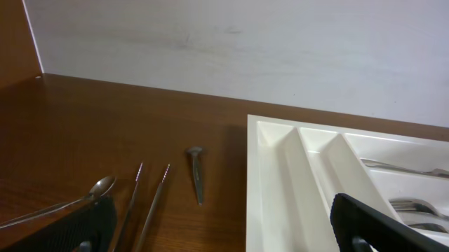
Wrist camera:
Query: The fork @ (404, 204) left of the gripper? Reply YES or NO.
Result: NO
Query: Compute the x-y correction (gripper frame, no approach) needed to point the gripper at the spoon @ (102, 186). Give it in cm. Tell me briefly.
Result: Move 16.6 cm to the left and 13.5 cm down.
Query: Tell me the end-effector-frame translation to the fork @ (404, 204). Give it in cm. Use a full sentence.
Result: Move the gripper 26.7 cm to the right, 17.9 cm down and 18.0 cm forward.
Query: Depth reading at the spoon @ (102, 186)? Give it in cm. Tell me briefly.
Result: I'd estimate 30.6 cm.
